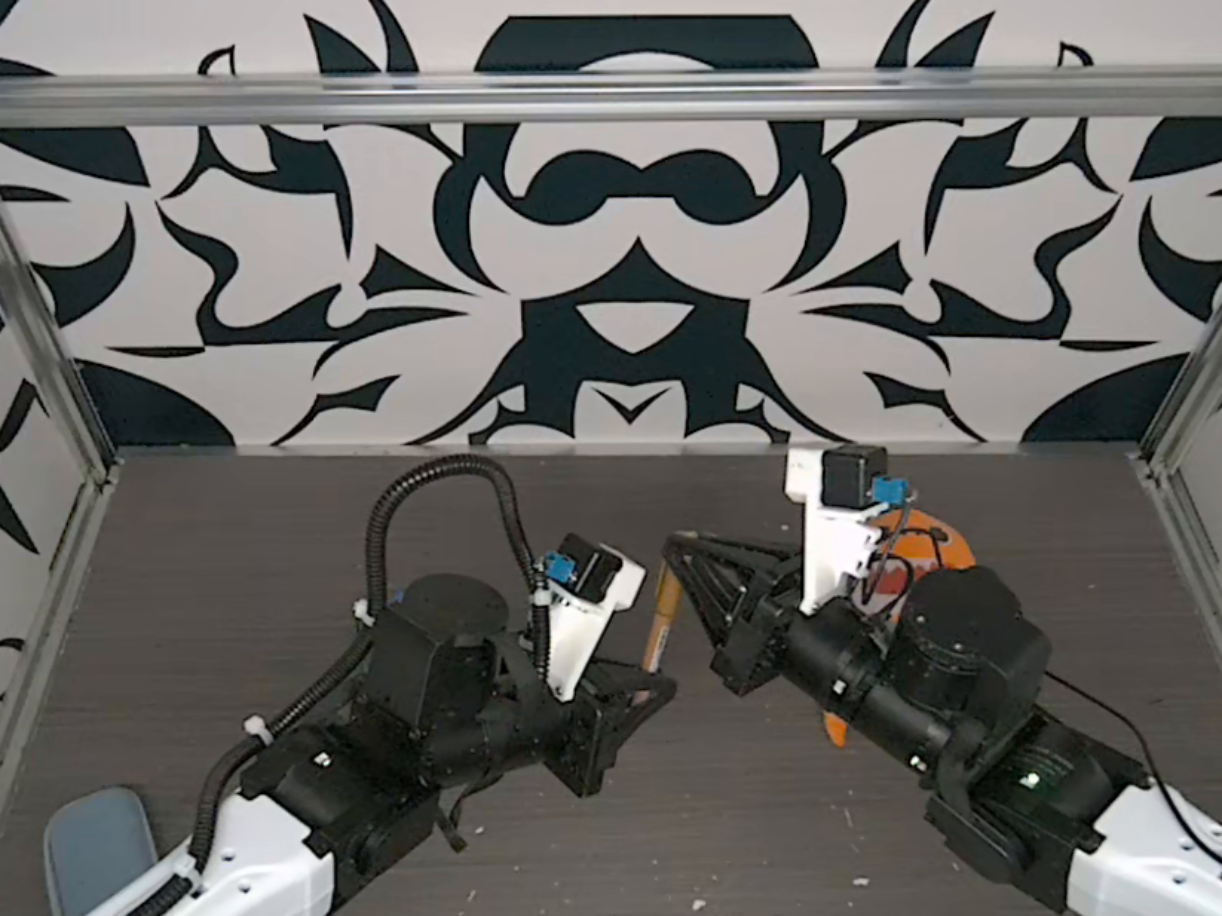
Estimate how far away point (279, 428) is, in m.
1.27
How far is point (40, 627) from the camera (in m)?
1.16
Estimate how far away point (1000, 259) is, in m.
1.11
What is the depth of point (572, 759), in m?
0.67
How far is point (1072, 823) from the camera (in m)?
0.54
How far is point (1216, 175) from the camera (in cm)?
103.3
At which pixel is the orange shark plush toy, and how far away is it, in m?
(918, 542), 1.043 m
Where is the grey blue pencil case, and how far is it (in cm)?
(82, 830), 92.4 cm
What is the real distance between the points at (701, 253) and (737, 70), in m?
0.19
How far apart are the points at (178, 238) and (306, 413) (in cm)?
23.2
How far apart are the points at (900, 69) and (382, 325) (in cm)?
54.9
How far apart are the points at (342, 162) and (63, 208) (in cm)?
27.2
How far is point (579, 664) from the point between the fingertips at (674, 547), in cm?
10.2
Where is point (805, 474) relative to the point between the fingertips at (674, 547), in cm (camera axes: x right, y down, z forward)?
6.4, -3.8, -8.8
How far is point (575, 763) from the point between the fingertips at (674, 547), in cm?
14.8
